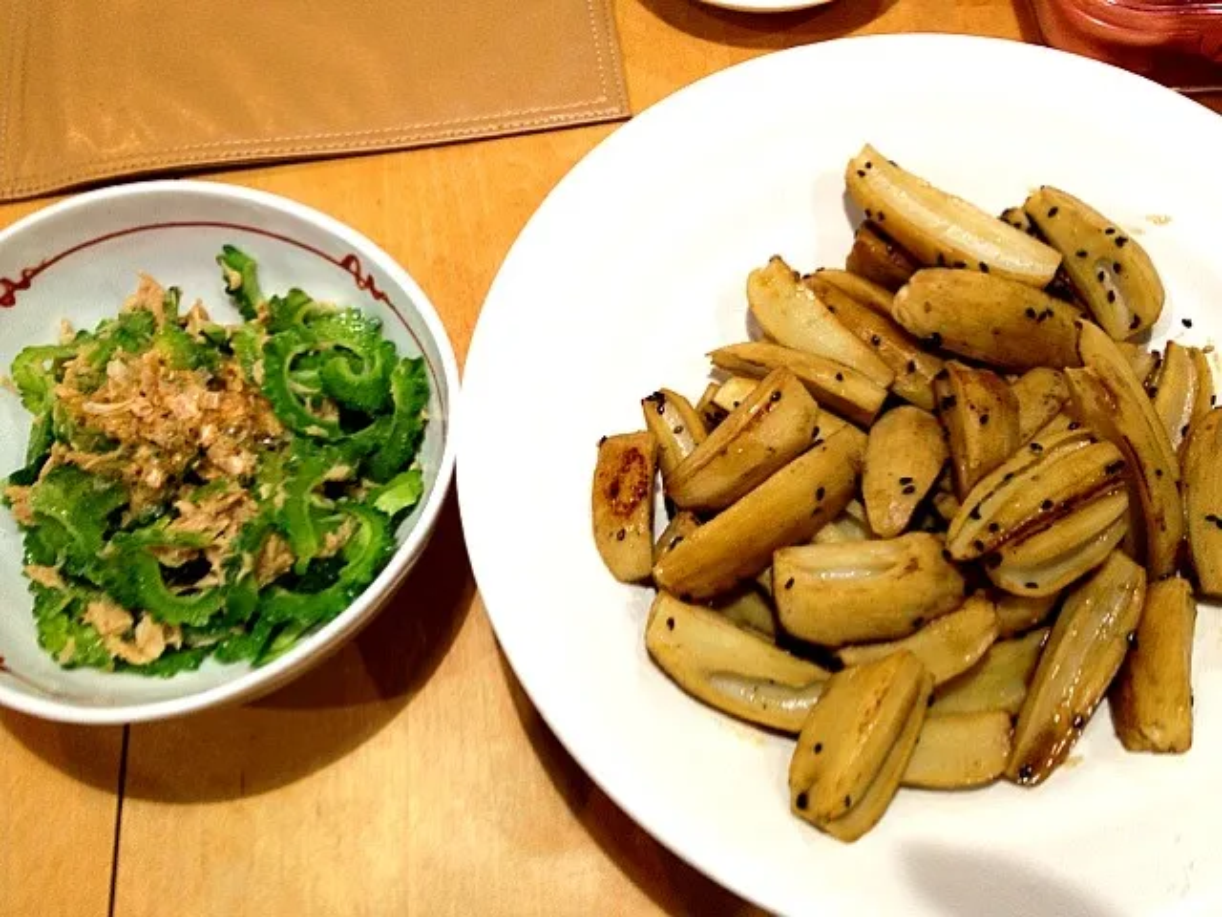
physical length of the browned root vegetable piece seen at <1077, 667>:
6 cm
estimated depth of the browned root vegetable piece seen at <1077, 667>:
42 cm
the browned root vegetable piece seen at <1077, 667> measured width:
2 cm
